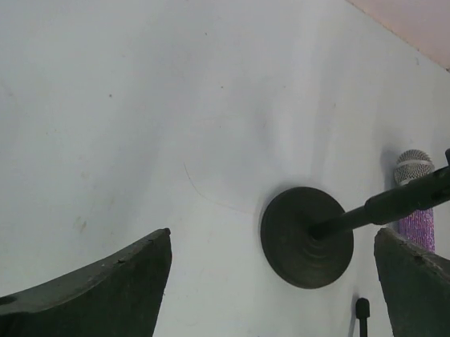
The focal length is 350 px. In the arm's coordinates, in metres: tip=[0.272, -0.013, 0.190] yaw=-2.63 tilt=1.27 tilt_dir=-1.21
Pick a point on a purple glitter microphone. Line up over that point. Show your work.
Purple glitter microphone: pixel (414, 163)
Where the gripper would land: (182, 281)
Gap right in the picture ≈ 0.268 m
Gap up in the picture ≈ 0.153 m
Picture right, in the arm's axes = (cos(yaw), sin(yaw)) = (cos(-2.63), sin(-2.63)) = (-0.872, -0.490)
Picture up, in the arm's axes = (-sin(yaw), cos(yaw)) = (0.490, -0.872)
Move = gap right * picture right + gap up * picture up = 0.268 * (-0.872, -0.490) + 0.153 * (0.490, -0.872) = (-0.159, -0.265) m
New position = tip + move = (0.272, -0.013) + (-0.159, -0.265) = (0.113, -0.278) m
Length of the move = sqrt((-0.159)^2 + (-0.265)^2) = 0.309 m
Lined up to begin with (within 0.02 m)? 0.309 >= 0.02, so no
